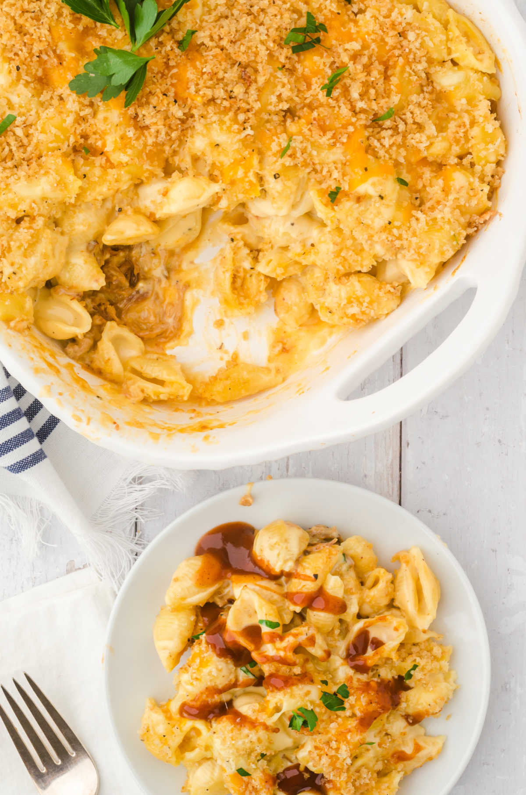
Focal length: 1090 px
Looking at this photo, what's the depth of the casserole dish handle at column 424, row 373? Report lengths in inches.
roughly 16.9 inches

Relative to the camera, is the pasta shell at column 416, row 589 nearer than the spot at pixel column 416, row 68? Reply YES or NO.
NO

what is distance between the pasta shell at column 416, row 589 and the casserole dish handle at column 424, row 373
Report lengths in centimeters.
roughly 11.7 centimeters

